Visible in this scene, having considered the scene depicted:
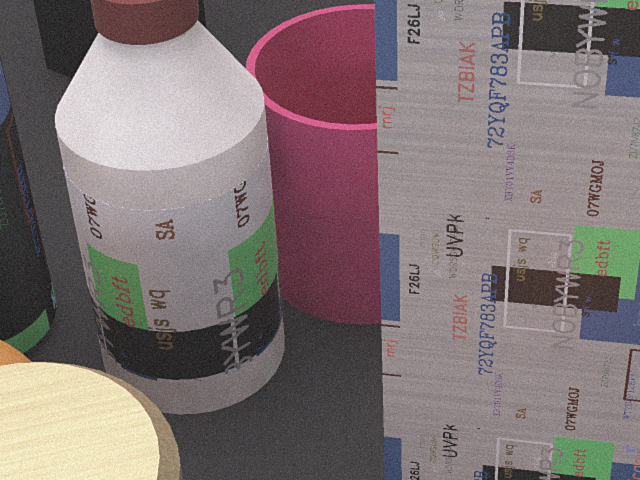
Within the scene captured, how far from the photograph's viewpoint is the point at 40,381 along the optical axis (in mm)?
319

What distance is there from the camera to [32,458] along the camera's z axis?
30.1cm

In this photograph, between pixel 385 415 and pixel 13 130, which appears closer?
pixel 385 415

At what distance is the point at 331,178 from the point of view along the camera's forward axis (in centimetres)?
44.9

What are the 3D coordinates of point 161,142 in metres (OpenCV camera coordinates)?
(-0.045, -0.028, 0.394)

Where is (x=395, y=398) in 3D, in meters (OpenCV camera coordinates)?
(0.019, 0.039, 0.342)

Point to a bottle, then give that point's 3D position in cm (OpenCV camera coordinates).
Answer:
(173,207), at (-4.3, -0.9, 40.4)

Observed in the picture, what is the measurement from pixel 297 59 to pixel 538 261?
20.9cm

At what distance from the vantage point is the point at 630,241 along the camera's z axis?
0.976 feet

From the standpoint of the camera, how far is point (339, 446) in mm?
446

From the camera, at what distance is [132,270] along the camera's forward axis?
421 mm

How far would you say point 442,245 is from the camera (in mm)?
308

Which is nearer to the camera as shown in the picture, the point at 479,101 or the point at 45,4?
the point at 479,101

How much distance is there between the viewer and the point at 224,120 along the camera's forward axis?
0.400 meters

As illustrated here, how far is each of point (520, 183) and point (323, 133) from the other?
15.2cm

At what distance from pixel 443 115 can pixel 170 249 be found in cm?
14.8

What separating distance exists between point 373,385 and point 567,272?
16.9 centimetres

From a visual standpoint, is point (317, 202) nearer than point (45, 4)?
Yes
